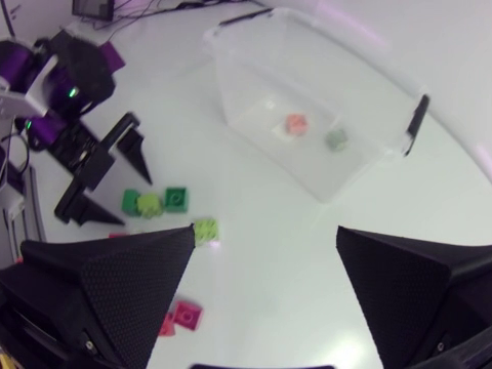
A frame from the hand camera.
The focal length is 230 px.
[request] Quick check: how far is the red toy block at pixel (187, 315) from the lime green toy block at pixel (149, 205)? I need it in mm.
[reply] 154 mm
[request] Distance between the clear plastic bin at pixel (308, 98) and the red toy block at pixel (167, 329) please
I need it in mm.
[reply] 309 mm
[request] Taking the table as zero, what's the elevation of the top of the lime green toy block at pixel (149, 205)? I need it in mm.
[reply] 32 mm
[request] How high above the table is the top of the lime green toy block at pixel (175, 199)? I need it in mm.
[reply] 22 mm
